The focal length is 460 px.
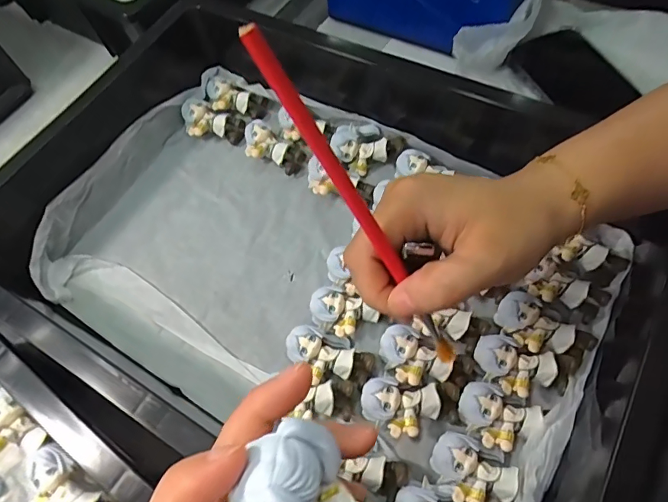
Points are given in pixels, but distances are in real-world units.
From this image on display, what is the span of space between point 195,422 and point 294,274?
0.130 m

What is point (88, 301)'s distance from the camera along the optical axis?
1.220 ft

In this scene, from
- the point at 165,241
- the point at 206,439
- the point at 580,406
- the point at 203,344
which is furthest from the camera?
the point at 165,241

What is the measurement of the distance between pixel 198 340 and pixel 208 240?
0.294ft

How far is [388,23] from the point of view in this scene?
464 millimetres

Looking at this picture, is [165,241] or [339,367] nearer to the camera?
[339,367]

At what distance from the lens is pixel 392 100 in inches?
16.17

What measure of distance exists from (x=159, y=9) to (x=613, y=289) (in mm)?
469

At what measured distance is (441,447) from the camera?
0.278m

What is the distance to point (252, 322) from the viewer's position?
0.355 metres

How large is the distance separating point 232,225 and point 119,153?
114mm

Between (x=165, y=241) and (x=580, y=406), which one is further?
(x=165, y=241)

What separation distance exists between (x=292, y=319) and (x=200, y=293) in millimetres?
80

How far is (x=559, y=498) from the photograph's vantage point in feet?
0.861

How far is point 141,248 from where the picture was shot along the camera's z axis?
15.65 inches

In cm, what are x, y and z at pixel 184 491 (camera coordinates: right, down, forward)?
(-3.8, 6.2, 11.8)

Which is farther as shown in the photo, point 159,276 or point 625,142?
point 159,276

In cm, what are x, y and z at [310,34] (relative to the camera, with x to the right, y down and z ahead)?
(-2.0, -17.8, 37.6)

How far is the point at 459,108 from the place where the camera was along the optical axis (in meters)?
0.403

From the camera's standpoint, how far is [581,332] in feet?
1.019

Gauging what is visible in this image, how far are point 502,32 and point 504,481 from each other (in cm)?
34.8

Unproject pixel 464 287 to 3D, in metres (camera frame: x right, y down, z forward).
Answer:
(0.051, 0.014, 0.180)

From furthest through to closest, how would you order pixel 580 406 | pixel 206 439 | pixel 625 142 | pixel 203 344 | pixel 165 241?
1. pixel 165 241
2. pixel 203 344
3. pixel 206 439
4. pixel 580 406
5. pixel 625 142
